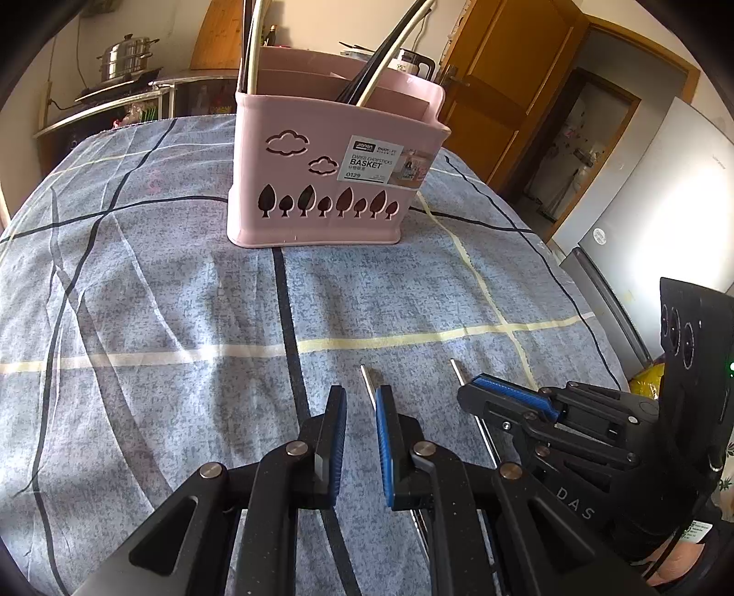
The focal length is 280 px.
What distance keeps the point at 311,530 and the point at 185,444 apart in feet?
0.228

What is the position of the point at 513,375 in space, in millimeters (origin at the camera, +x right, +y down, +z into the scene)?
(111, 40, 185)

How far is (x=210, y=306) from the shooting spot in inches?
5.76

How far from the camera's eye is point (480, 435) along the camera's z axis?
0.151m

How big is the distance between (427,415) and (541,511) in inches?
4.01

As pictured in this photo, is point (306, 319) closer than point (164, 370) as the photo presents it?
No

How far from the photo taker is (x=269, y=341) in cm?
14.8

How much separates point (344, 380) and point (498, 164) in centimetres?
186.4

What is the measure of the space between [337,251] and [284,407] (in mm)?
122

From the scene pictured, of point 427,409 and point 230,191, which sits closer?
point 427,409

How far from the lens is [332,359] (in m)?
0.153

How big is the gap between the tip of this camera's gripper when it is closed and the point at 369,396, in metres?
0.017

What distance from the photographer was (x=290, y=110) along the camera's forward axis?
0.119m

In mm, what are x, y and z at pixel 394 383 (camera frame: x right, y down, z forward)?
(17, 35, 157)

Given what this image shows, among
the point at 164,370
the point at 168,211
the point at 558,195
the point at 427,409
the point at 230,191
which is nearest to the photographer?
the point at 164,370

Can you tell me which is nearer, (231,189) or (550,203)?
(231,189)

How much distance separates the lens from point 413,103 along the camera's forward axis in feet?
0.563

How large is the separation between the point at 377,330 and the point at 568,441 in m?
0.126

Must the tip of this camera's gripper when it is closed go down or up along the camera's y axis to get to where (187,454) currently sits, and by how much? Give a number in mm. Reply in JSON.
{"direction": "down", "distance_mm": 26}

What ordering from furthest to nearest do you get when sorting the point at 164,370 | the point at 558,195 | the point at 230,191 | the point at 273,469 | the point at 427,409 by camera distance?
the point at 558,195, the point at 230,191, the point at 427,409, the point at 164,370, the point at 273,469

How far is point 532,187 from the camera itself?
269.4 centimetres

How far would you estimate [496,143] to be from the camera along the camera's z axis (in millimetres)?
1298

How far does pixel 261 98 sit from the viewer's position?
0.107 m

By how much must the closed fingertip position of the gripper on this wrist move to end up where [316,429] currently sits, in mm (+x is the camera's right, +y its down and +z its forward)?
(-17, 4, -36)

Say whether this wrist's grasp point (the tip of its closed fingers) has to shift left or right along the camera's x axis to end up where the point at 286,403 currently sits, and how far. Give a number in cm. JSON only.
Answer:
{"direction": "left", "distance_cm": 3.8}

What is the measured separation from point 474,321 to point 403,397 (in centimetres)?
9.1

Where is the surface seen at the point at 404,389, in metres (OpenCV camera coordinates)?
(0.023, 0.039, 0.156)
